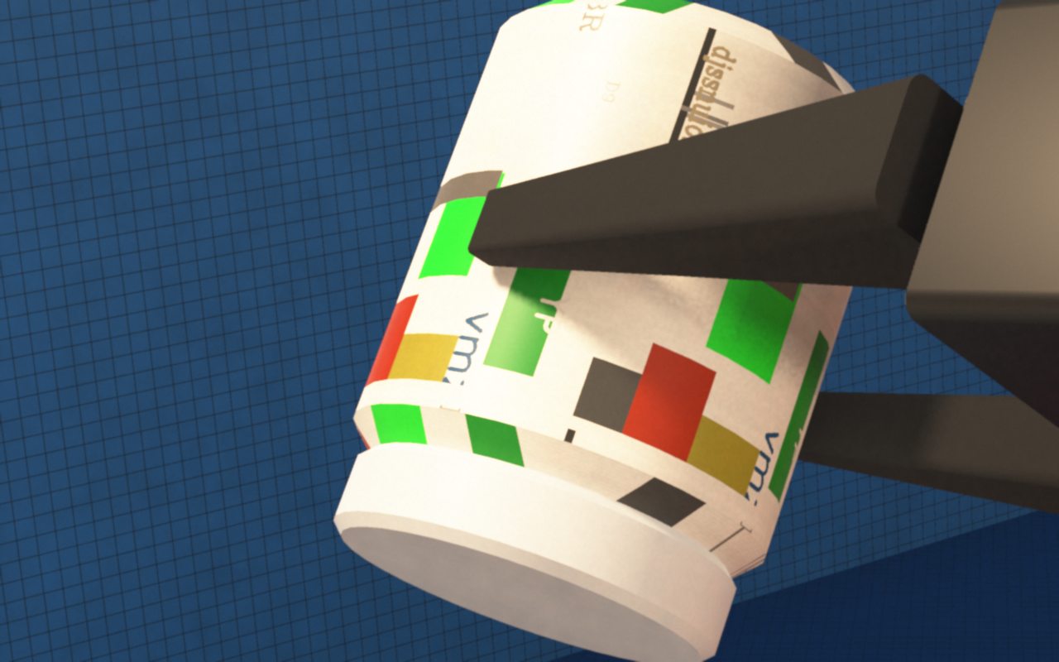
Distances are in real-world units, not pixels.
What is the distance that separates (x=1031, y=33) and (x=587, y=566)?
0.403 ft

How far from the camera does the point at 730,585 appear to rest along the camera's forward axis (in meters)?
0.404

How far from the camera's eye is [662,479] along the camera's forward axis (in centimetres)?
38.5

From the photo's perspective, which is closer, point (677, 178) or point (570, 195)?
point (677, 178)

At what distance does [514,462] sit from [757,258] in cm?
6.8

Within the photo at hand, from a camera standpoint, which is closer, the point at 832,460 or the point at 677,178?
the point at 677,178

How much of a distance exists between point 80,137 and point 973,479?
2.166m

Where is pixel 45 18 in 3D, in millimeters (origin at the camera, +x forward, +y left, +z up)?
(2454, 491, 317)

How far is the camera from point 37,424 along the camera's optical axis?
8.283 feet

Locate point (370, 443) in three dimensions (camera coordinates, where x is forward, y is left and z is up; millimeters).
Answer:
(414, 27, -19)

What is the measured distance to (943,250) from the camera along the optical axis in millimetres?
293

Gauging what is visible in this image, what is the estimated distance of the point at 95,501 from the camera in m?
2.575

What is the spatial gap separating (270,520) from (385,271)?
1.006 ft

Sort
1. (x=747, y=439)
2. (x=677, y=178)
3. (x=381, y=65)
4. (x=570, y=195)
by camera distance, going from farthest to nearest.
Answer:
(x=381, y=65), (x=747, y=439), (x=570, y=195), (x=677, y=178)

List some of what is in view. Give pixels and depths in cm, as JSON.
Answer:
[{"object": "jar", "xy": [592, 385], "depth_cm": 38.5}]

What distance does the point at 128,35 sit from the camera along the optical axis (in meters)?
2.504

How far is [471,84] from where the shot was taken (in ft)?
8.961

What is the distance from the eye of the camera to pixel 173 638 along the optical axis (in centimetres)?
265.2
